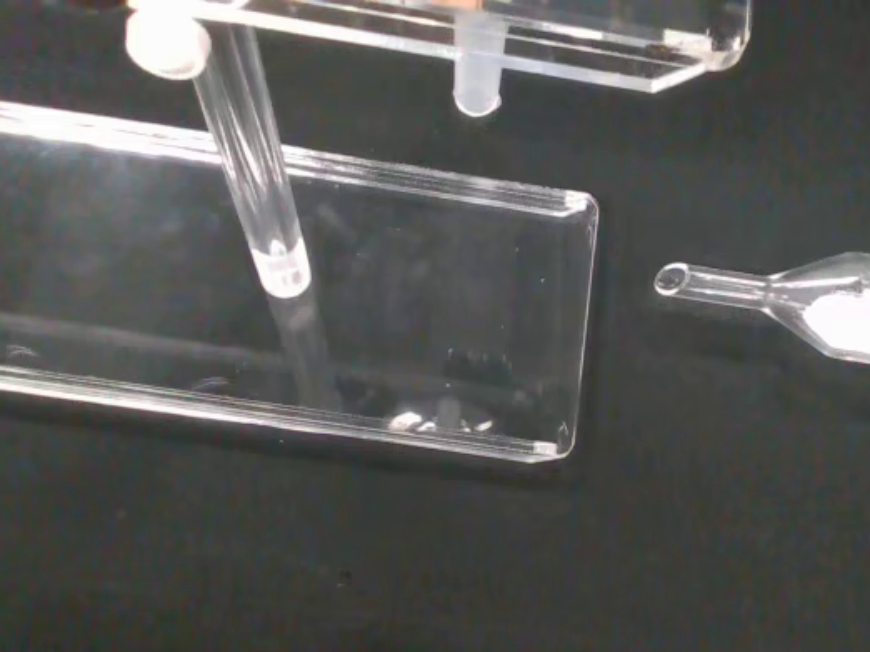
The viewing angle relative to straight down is 23°.
